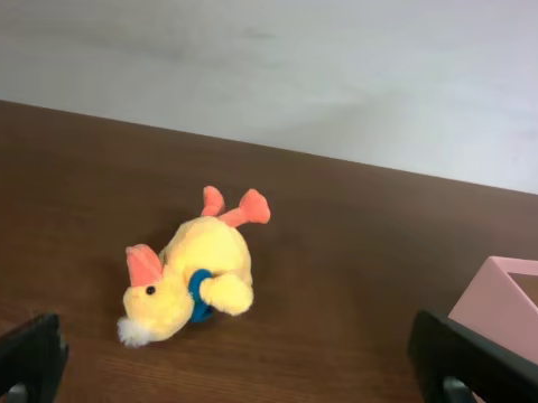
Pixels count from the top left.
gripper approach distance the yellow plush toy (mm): 144
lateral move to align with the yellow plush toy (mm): left 36
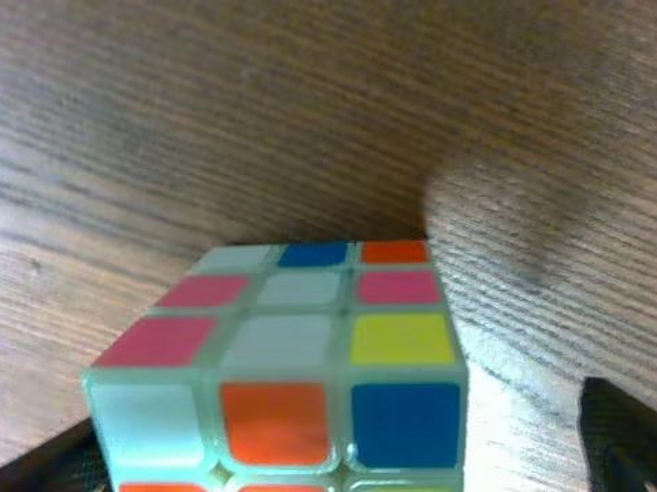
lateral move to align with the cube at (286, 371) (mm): left 10
